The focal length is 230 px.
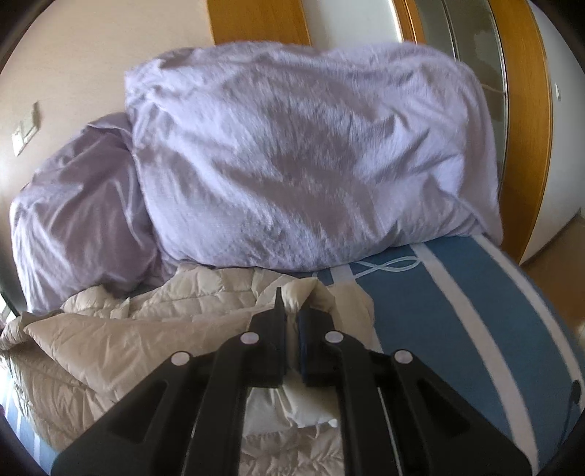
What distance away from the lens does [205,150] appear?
0.232 metres

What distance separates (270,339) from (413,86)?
339 mm

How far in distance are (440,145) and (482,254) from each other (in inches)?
7.23

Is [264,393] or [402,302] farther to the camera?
[402,302]

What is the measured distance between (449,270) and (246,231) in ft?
0.902

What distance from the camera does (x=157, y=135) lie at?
0.818 ft

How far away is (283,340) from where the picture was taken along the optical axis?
81 mm

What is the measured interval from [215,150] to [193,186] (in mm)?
50

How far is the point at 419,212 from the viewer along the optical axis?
0.870ft

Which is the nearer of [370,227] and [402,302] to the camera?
[402,302]

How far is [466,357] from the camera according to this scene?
15.4 centimetres

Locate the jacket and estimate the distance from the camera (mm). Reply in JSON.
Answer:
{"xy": [146, 330], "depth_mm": 150}

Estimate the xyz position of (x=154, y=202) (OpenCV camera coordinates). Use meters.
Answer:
(-0.181, -0.049, 0.254)

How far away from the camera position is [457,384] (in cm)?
13.5

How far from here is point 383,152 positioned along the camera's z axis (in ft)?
0.819

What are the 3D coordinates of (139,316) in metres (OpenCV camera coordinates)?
(-0.206, 0.105, 0.241)

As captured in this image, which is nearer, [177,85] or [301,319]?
[301,319]

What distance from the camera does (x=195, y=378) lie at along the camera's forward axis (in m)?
0.062
